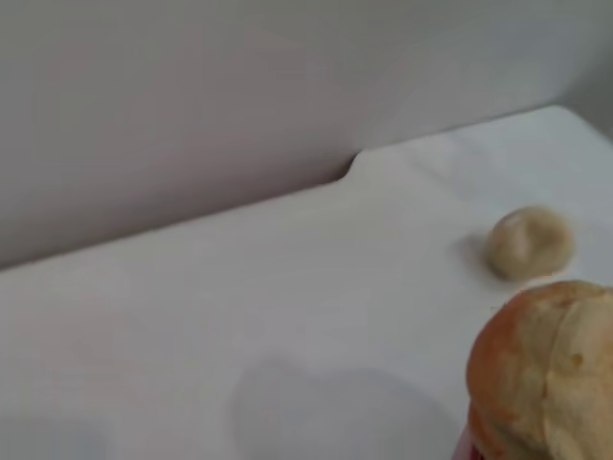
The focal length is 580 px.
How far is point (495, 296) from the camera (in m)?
0.43
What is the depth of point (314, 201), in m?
0.43
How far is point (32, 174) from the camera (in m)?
0.30
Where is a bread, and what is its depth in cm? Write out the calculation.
Pixel: (531, 243)
Endpoints: (520, 209), (536, 276)
Apparent size = √((536 - 520)² + (276 - 209)²) = 69 px
Real size ≈ 5.1 cm
Distance from the camera = focal length · real size / apparent size = 580 · 5.1 / 69 = 42.9 cm
